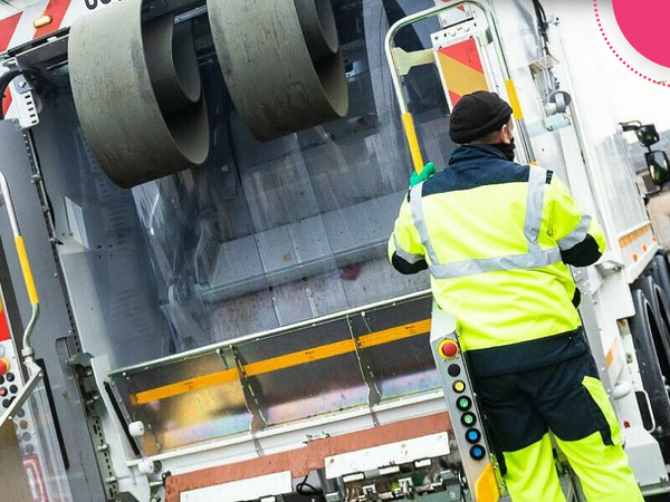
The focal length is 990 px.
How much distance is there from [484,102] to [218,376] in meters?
1.65

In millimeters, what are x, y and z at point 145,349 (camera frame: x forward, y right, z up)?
(4496, -858, -448)

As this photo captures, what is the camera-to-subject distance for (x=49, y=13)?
399cm

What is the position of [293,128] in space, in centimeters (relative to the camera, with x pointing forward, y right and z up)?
(375, -16, 46)

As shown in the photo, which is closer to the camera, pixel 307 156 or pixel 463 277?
pixel 463 277

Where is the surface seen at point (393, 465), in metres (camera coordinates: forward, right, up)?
(3.75, 0.22, -0.81)

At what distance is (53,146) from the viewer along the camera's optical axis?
4279 mm

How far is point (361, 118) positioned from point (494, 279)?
63.7 inches

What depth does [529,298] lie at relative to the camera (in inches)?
119

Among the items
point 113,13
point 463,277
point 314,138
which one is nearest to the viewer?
point 463,277

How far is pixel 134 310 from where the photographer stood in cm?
450

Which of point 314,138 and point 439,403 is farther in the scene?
point 314,138

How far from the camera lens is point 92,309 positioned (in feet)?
14.0

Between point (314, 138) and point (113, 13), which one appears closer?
point (113, 13)

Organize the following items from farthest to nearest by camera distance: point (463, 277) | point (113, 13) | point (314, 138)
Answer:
point (314, 138) > point (113, 13) > point (463, 277)

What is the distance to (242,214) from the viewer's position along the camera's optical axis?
4639mm

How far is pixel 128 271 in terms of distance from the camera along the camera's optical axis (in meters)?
4.54

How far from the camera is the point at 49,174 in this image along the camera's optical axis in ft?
13.8

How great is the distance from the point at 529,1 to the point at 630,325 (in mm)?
1628

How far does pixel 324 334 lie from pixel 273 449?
20.4 inches

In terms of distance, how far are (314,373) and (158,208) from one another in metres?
1.16

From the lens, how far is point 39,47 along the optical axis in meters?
4.00

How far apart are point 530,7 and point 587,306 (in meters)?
1.48
